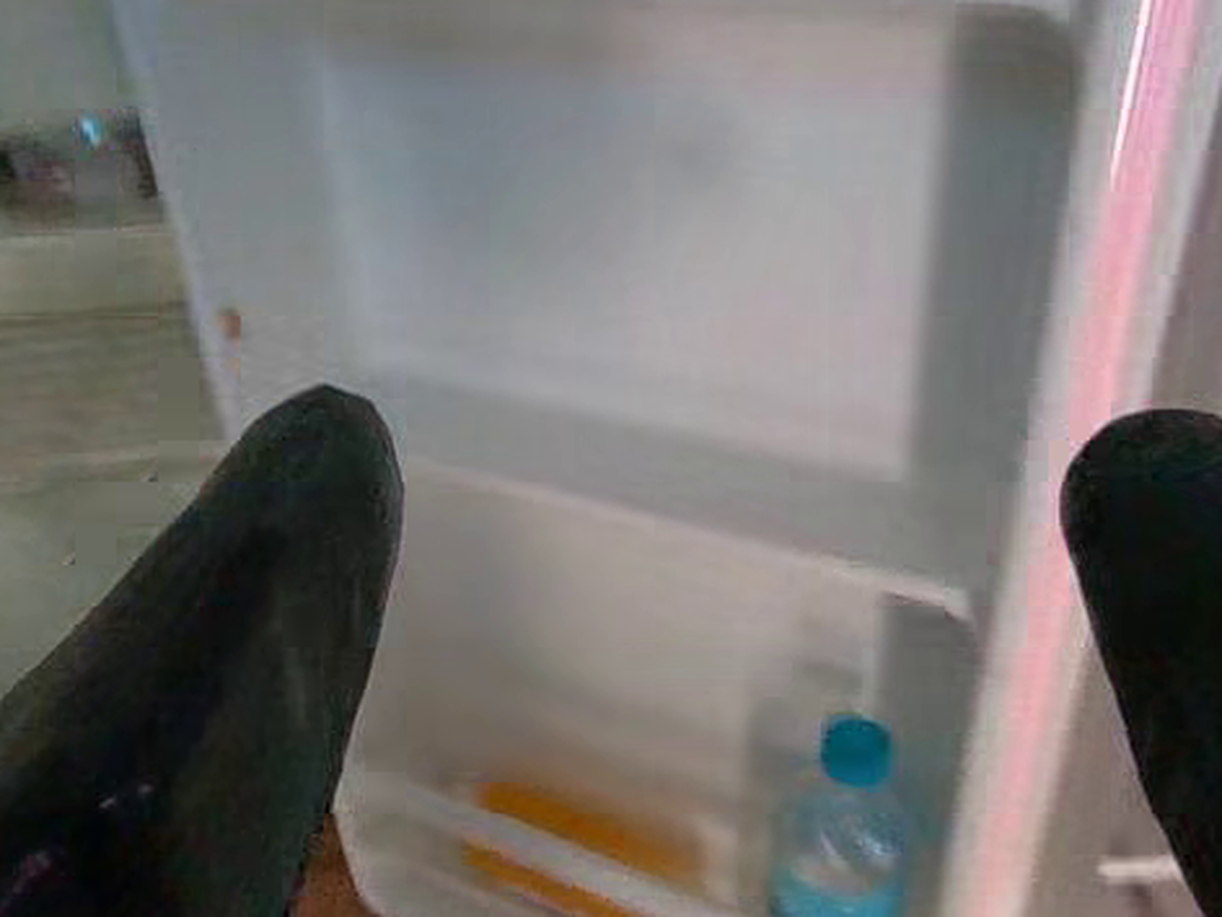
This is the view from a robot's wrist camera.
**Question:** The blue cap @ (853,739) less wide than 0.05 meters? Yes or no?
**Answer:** Yes.

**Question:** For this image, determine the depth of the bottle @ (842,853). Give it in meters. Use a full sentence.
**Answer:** The depth of the bottle @ (842,853) is 0.445 meters.

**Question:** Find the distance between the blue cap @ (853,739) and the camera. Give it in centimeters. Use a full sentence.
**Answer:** The blue cap @ (853,739) has a depth from the camera of 43.2 centimeters.

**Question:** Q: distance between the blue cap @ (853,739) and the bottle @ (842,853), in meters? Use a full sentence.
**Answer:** The segment joining the blue cap @ (853,739) and the bottle @ (842,853) has a length of 0.055 meters.

